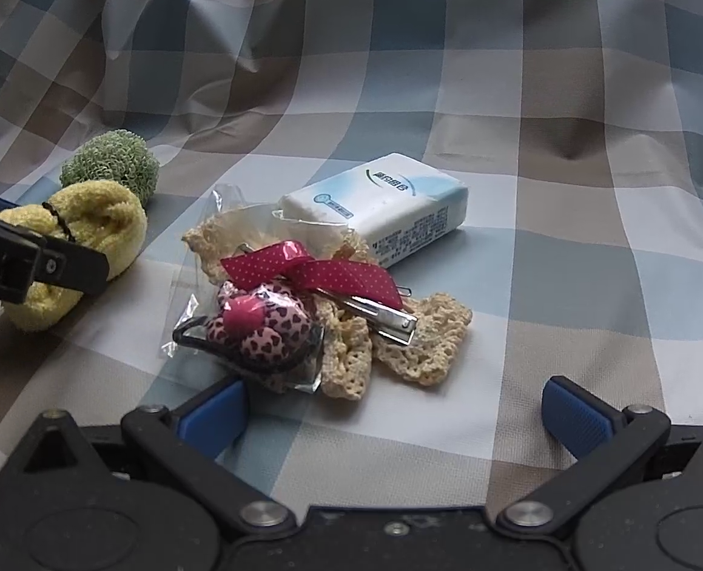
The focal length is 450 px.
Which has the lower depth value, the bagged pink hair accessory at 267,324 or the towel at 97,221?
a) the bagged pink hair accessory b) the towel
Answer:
a)
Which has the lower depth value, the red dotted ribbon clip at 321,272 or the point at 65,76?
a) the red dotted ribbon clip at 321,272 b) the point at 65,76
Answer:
a)
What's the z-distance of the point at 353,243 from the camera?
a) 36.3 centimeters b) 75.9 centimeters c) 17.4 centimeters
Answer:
c)
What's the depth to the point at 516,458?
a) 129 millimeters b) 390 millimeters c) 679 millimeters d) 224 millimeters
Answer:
a)
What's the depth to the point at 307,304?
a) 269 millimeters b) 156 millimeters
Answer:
b)
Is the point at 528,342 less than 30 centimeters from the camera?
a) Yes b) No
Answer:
a)
